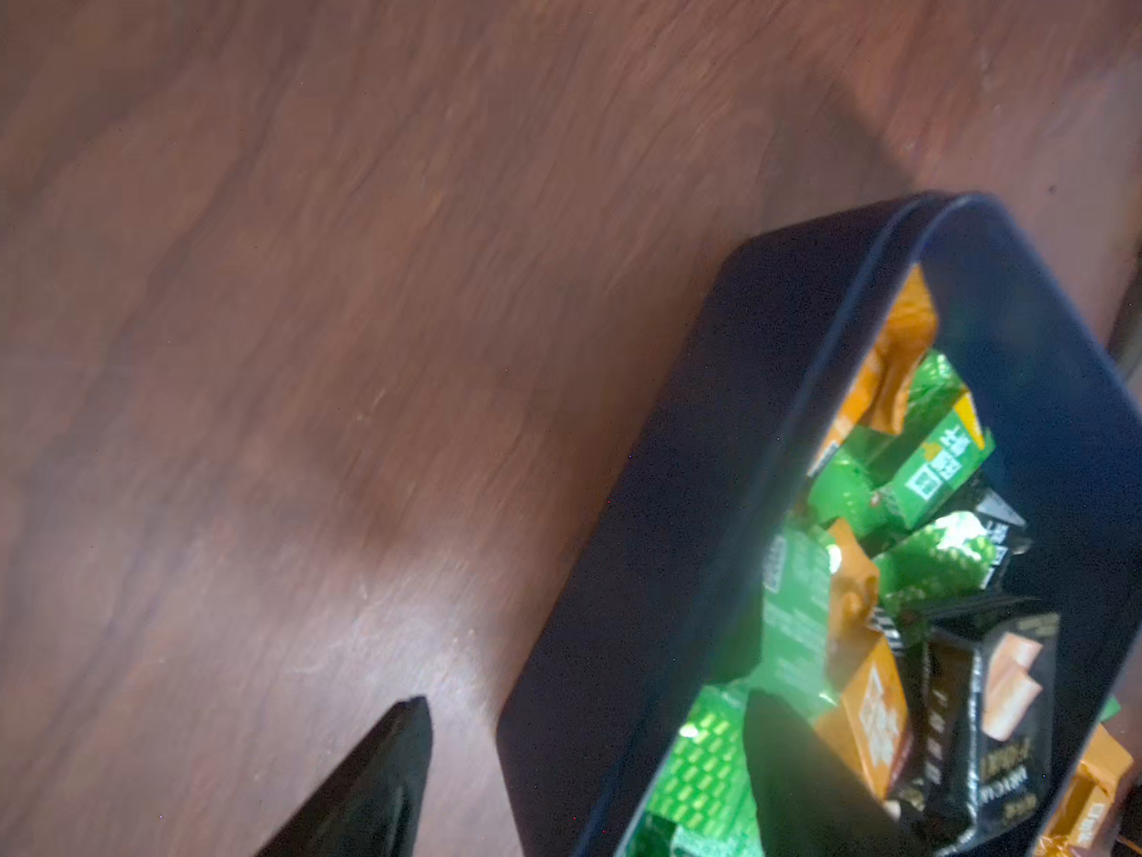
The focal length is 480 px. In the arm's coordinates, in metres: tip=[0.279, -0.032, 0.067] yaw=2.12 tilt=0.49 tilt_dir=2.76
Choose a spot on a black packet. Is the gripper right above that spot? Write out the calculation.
Black packet: pixel (989, 650)
Where the gripper would land: (526, 588)
Offset right in the picture ≈ 0.132 m
Offset up in the picture ≈ -0.021 m
Picture right, in the arm's axes = (cos(yaw), sin(yaw)) = (cos(2.12), sin(2.12)) = (-0.522, 0.853)
Picture up, in the arm's axes = (-sin(yaw), cos(yaw)) = (-0.853, -0.522)
Move = offset right · picture right + offset up · picture up = 0.132 · (-0.522, 0.853) + (-0.021) · (-0.853, -0.522) = (-0.051, 0.124) m
New position = tip + move = (0.279, -0.032) + (-0.051, 0.124) = (0.228, 0.092) m
Length of the move = √((-0.051)² + 0.124²) = 0.134 m
Lined up (within 0.02 m)? 0.134 ≥ 0.02, so no
